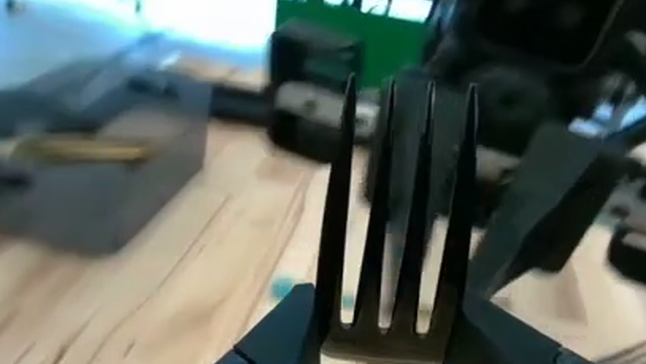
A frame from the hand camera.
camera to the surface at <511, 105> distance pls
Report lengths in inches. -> 7 in.
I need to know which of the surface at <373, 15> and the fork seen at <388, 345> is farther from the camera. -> The surface at <373, 15>.
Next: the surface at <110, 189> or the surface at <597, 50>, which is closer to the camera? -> The surface at <597, 50>.
